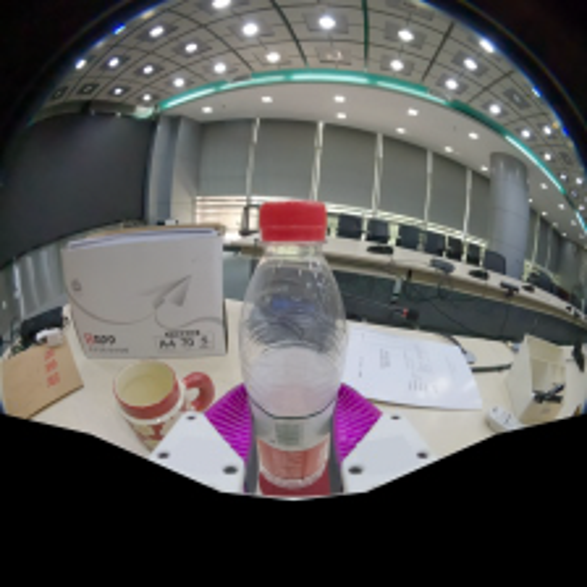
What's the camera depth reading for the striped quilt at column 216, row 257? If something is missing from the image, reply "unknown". unknown
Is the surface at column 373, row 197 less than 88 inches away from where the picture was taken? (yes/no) no
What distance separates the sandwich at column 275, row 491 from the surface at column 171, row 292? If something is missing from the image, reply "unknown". unknown
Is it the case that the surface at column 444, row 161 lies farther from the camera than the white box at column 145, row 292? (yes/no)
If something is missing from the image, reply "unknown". yes
